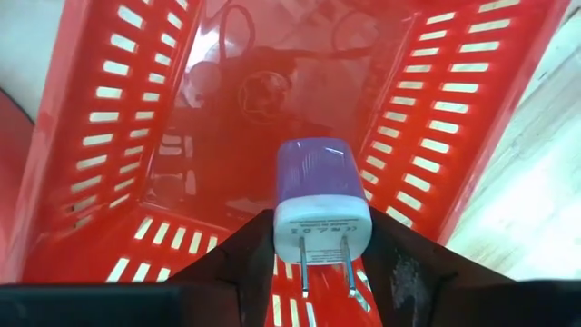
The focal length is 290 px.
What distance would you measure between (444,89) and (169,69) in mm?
105

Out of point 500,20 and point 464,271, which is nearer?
point 464,271

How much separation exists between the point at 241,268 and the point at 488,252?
0.550 ft

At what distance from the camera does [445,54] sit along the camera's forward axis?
11.2cm

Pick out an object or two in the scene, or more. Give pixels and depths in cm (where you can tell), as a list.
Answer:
- purple charger [320,194]: 8.4 cm
- red basket [110,136]

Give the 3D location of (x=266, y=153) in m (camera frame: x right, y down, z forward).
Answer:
(-0.012, -0.006, 0.132)

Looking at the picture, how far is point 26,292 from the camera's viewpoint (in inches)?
1.34

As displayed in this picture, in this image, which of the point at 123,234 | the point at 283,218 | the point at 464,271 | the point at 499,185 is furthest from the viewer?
the point at 499,185

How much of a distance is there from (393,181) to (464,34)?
0.199 feet

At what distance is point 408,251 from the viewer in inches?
2.75

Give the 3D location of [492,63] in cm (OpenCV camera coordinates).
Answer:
(6.5, -3.3, 9.4)

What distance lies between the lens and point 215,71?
119mm

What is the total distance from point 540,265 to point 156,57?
238mm

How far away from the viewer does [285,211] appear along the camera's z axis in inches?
3.28

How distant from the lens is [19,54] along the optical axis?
0.352ft

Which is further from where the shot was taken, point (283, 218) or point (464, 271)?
point (283, 218)

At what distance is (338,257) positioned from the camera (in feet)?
0.315

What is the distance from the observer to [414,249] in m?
0.071
